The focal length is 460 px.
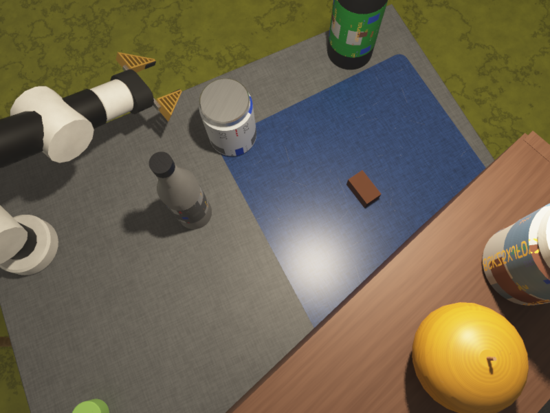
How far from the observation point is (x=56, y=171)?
2.754 feet

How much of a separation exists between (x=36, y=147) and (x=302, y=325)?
0.475 m

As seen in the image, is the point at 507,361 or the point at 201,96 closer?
the point at 507,361

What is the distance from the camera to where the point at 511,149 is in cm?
43.9

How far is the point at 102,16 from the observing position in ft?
6.613

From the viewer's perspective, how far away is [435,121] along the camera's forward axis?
85.0 centimetres

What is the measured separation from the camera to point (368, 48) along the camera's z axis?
0.836m

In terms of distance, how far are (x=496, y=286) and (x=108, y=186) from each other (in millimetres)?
661

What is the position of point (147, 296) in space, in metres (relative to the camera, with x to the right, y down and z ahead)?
(-0.213, 0.150, 0.770)

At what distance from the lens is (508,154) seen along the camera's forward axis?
438mm

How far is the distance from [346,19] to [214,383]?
62.4 cm

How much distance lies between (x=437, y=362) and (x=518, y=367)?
53 millimetres

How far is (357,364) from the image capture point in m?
0.386

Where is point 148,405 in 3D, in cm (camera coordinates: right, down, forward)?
(-19.7, 31.1, 72.1)

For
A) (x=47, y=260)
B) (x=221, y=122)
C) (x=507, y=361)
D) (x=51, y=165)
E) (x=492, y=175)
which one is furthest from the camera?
(x=51, y=165)

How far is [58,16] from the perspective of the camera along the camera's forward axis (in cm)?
202.0

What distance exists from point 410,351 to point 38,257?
62.4cm

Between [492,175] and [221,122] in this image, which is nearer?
[492,175]

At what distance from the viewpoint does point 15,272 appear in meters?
0.759

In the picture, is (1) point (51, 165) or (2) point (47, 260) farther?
(1) point (51, 165)

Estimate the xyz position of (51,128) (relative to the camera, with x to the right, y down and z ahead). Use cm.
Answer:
(-30.1, -10.5, 62.2)

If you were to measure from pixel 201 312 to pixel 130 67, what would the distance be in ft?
1.368

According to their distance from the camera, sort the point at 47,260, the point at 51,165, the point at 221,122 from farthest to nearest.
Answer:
the point at 51,165 → the point at 47,260 → the point at 221,122
